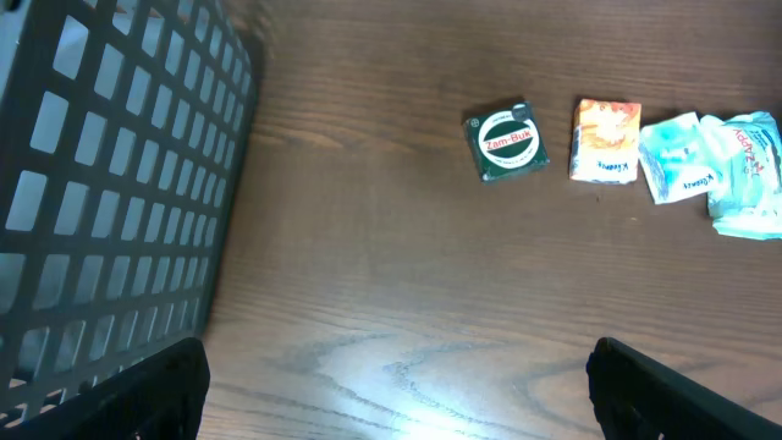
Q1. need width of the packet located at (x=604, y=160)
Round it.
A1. 0.06 m

